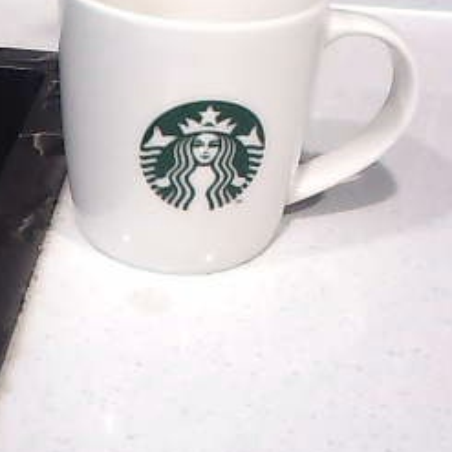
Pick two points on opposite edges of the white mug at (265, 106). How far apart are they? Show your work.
Actual size ≈ 12.4 cm
Endpoints: (63, 106), (414, 106)
Size in pixels = 414 - 63 = 351 px
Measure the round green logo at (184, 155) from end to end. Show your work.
Actual size ≈ 3.8 cm
Endpoints: (141, 155), (262, 155)
Size in pixels = 262 - 141 = 121 px
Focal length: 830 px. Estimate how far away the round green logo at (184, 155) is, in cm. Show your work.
Depth = focal length × actual size / size in pixels = 830 × 3.8 / 121 = 26.1 cm
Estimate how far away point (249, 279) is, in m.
0.286
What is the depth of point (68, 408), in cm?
23.3
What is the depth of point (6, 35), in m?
0.458
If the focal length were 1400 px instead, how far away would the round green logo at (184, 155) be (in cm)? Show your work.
Depth = focal length × actual size / size in pixels = 1400 × 3.8 / 121 = 44.0 cm
